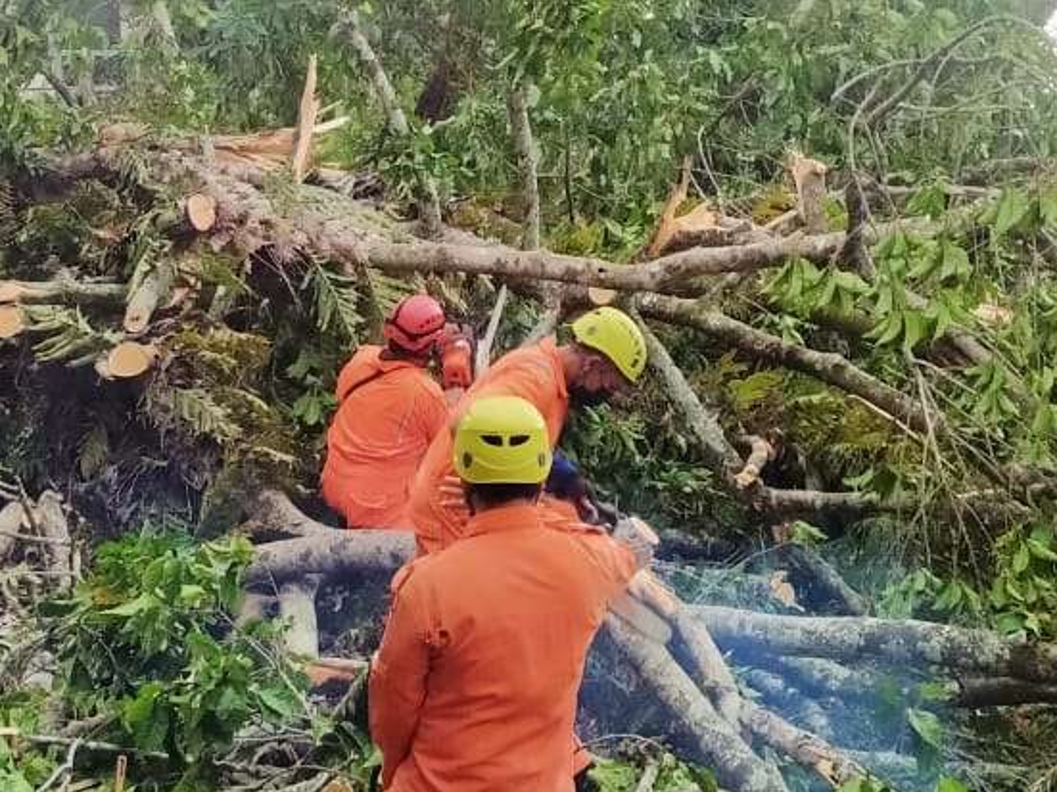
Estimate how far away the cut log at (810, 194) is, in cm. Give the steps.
Edges: (807, 155), (807, 230)
Actual span ≈ 23.7 cm
Span in pixels = 230 − 155 = 75 px
Focal length ≈ 1480 px
Distance from the camera = focal length × actual span ÷ span in pixels = 1480 × 23.7 ÷ 75 = 467.7 cm
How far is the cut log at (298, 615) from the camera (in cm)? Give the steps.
Edges: (293, 582), (303, 657)
Actual span ≈ 19.1 cm
Span in pixels = √((303 − 293)² + (657 − 582)²) = 76 px
Distance from the camera = focal length × actual span ÷ span in pixels = 1480 × 19.1 ÷ 76 = 371.9 cm
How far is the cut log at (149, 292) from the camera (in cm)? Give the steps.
Edges: (171, 259), (125, 333)
Actual span ≈ 26.6 cm
Span in pixels = √((171 − 125)² + (333 − 259)²) = 87 px
Distance from the camera = focal length × actual span ÷ span in pixels = 1480 × 26.6 ÷ 87 = 452.5 cm
